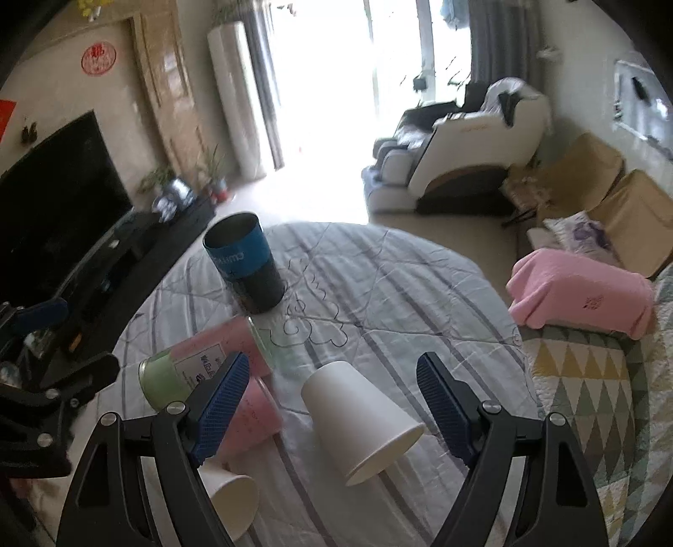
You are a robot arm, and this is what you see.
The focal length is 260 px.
(1) What's the depth of pixel (337, 81) in this frame? [mm] Tell me briefly.
Solution: About 2155mm.
(2) For this photo, is pixel (410, 327) or pixel (192, 318) closer to the camera? Tell me briefly.
Solution: Pixel (410, 327) is closest.
(3) Depth reading at pixel (207, 479)? [mm] Tell me briefly.
Solution: 134mm or so.
